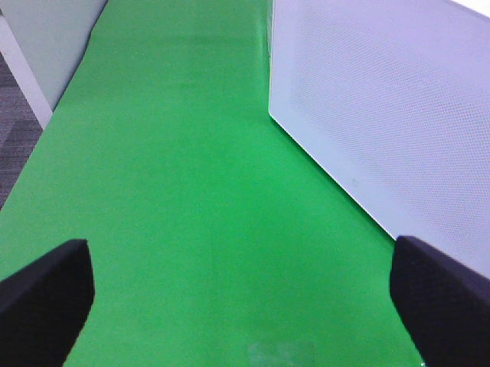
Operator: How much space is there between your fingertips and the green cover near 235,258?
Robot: 29.5 centimetres.
